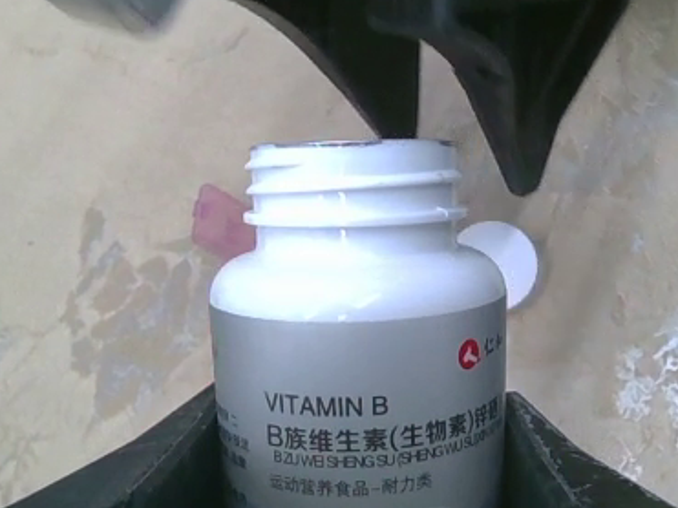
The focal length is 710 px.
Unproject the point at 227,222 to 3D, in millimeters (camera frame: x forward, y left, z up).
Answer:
(306, 46, 13)

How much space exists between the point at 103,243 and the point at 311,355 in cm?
29.9

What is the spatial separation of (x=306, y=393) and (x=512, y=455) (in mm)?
38

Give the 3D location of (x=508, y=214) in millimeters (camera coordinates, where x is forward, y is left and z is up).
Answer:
(317, -77, 18)

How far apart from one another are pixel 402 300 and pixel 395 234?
11 mm

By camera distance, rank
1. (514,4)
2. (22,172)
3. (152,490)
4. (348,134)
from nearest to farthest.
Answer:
(152,490), (514,4), (348,134), (22,172)

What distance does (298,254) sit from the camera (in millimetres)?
109

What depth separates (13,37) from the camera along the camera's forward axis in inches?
18.49

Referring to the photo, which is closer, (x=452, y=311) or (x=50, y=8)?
(x=452, y=311)

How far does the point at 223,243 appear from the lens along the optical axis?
0.992 feet

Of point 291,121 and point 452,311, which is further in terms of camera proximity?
point 291,121

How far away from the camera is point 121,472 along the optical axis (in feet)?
0.319

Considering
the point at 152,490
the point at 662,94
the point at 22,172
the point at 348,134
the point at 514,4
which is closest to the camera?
the point at 152,490

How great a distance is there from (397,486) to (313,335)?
2.6 cm

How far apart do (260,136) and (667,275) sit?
0.212 meters

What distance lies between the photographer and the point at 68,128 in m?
0.421

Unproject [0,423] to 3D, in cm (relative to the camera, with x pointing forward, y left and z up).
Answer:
(34.9, 15.9, -8.0)

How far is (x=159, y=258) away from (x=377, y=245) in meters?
0.272

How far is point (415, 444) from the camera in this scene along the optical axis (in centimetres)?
10.5

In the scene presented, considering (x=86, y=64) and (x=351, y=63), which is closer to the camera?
(x=351, y=63)

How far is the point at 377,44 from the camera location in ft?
0.853

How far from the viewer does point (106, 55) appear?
43.7 cm

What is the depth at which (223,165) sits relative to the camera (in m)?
0.376
